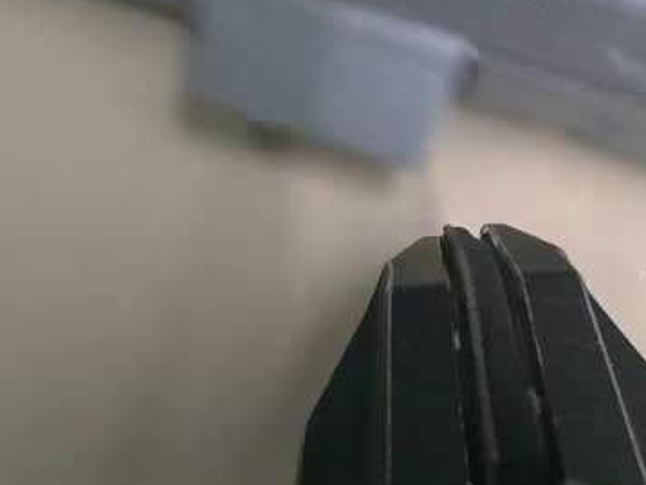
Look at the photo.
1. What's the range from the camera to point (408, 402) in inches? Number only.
2.4
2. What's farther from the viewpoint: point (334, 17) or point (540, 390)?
point (334, 17)
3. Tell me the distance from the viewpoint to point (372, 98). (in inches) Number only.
3.5
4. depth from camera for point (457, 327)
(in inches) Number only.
2.7
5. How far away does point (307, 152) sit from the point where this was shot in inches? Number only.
4.2
